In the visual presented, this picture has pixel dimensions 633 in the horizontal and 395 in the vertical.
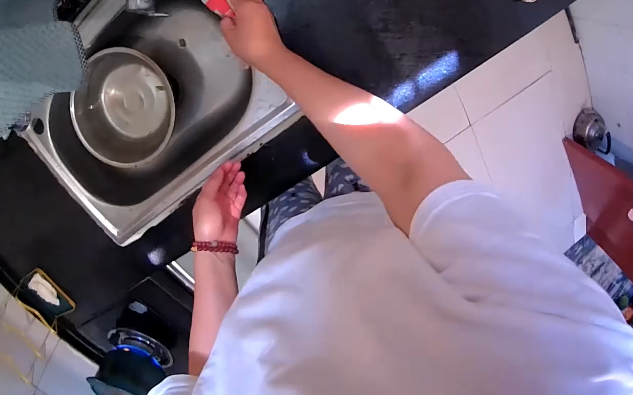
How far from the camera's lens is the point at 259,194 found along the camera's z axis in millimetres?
576

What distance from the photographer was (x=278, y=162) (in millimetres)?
553

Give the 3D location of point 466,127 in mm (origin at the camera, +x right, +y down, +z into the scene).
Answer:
(703, -313, 1326)

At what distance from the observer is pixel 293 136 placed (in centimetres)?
53.6

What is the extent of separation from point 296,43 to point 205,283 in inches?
15.82

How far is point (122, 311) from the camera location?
0.78 metres

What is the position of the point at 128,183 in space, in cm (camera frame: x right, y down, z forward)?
(-44.4, -2.5, 65.2)

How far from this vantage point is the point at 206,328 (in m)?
0.40

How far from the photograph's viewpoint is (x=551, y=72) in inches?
46.53

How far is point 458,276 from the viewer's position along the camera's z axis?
19.3cm

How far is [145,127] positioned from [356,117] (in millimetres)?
490

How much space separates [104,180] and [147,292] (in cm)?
31.1

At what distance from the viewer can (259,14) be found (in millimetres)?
351

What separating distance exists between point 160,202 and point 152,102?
21.8cm

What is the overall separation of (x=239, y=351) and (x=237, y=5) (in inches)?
16.22

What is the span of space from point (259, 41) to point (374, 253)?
27.7cm

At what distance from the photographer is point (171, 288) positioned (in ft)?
2.32

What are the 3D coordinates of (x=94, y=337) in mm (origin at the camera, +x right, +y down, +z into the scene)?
(-765, 520, 828)
